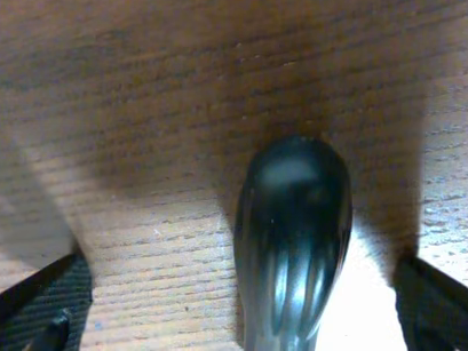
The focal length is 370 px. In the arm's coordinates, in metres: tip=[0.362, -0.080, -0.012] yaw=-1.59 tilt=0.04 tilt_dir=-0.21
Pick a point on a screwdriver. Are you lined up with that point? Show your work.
Screwdriver: at (293, 230)
Going straight down, the gripper lands at: (240, 276)
Gap right in the picture ~ 0.009 m
Gap up in the picture ~ 0.031 m
Picture right, in the arm's axes = (cos(yaw), sin(yaw)) = (cos(-1.59), sin(-1.59)) = (-0.019, -1.000)
Picture up, in the arm's axes = (-sin(yaw), cos(yaw)) = (1.000, -0.019)
Move = gap right * picture right + gap up * picture up = 0.009 * (-0.019, -1.000) + 0.031 * (1.000, -0.019) = (0.031, -0.010) m
New position = tip + move = (0.362, -0.080) + (0.031, -0.010) = (0.393, -0.090) m
Length of the move = sqrt(0.031**2 + (-0.010)**2) = 0.033 m
Lined up (within 0.02 m)? 0.033 >= 0.02, so no
